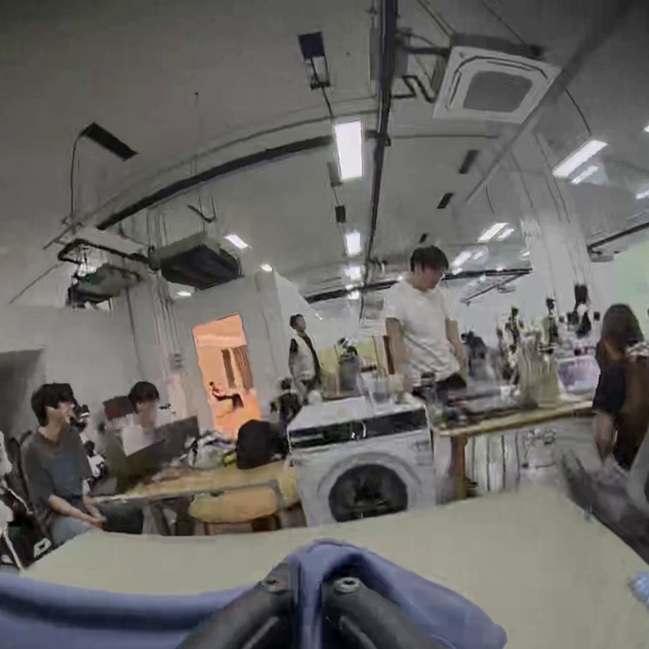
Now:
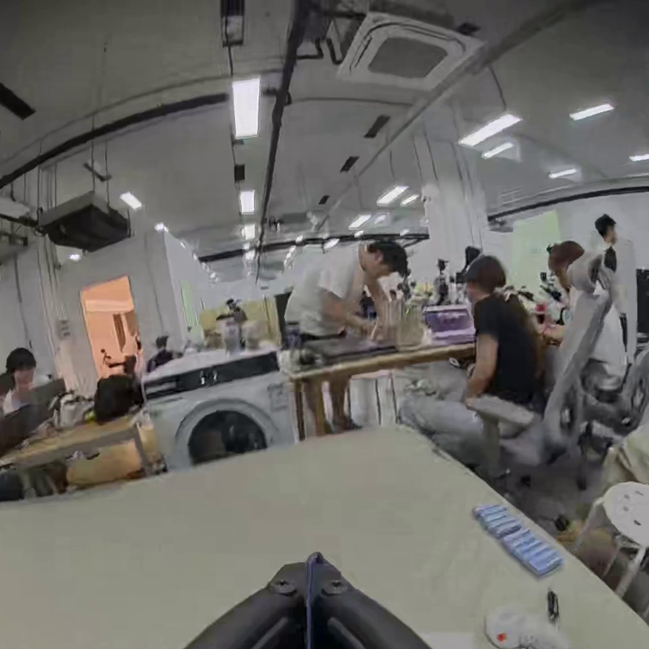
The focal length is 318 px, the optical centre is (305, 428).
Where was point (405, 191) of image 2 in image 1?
[504, 226]
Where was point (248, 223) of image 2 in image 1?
[353, 264]
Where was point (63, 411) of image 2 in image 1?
[201, 452]
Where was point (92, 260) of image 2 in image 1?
[203, 297]
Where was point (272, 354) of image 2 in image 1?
[421, 411]
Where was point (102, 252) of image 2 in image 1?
[214, 290]
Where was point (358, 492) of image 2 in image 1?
[525, 561]
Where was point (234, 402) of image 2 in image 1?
[380, 456]
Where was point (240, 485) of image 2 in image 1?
[403, 547]
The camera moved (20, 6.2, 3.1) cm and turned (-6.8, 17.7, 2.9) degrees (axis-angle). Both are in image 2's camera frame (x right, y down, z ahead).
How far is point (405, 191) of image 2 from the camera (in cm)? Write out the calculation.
Same point in image 1: (504, 226)
Lens distortion: too large to triangulate
Depth by eye ≈ 558.4 cm
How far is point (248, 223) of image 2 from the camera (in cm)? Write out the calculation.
Same point in image 1: (353, 264)
Lens distortion: too large to triangulate
Depth by eye ≈ 682.8 cm
